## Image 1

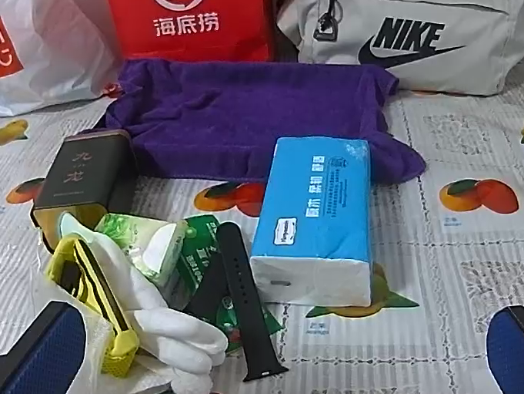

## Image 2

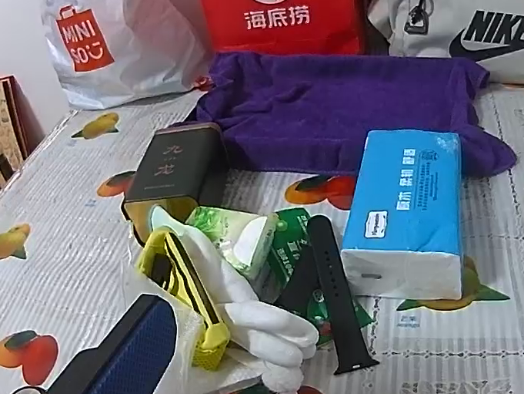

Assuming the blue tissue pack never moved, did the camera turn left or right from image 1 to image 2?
left
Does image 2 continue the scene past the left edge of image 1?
yes
